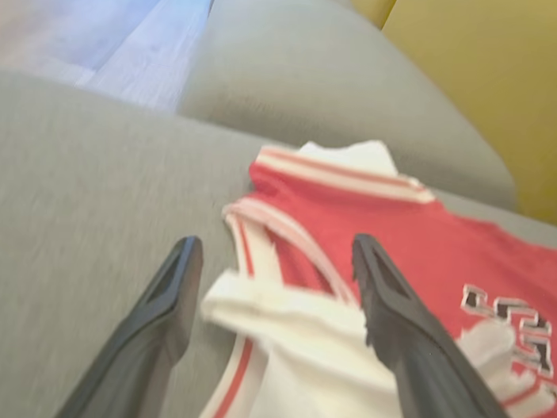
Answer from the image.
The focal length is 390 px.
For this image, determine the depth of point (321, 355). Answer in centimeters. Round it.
15 centimeters
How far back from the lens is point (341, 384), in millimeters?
146 millimeters
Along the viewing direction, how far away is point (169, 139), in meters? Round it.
0.28 meters
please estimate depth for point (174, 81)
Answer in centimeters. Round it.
123 centimeters
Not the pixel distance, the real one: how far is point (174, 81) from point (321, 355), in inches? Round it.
48 inches
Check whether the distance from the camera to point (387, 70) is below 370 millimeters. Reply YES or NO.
NO
